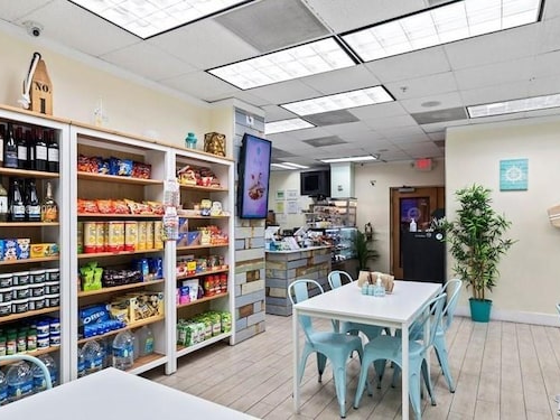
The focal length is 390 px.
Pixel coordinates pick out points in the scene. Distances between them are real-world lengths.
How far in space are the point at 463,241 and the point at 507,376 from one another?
2296 millimetres

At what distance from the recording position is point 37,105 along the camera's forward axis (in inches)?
104

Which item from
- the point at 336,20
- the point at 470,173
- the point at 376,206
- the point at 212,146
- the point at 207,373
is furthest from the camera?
the point at 376,206

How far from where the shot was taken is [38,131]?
2.67m

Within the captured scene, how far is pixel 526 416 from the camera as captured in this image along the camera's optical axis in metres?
2.83

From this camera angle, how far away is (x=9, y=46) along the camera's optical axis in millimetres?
2741

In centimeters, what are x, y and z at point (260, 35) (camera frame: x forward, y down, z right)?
(291, -129, -15)

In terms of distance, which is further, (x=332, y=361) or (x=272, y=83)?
(x=272, y=83)

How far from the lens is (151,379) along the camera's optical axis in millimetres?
3378

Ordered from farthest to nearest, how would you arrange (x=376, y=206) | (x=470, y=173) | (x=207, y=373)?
(x=376, y=206) → (x=470, y=173) → (x=207, y=373)

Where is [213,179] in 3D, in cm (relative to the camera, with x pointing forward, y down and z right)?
(425, -33, -72)

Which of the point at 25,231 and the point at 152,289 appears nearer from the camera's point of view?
the point at 25,231

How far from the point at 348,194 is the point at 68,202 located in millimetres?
7006

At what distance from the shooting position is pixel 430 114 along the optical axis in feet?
16.7

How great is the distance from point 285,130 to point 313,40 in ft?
9.62

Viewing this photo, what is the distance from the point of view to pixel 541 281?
5273mm

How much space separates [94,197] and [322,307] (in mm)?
2109

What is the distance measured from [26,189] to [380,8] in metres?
2.67

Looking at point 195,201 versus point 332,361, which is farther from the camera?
point 195,201

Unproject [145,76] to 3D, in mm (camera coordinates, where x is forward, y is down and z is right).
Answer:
(3705, -1264, -1281)

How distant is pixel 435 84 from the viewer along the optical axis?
399 centimetres

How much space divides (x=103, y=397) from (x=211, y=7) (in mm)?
2297

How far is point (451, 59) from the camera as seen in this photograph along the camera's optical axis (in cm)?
340
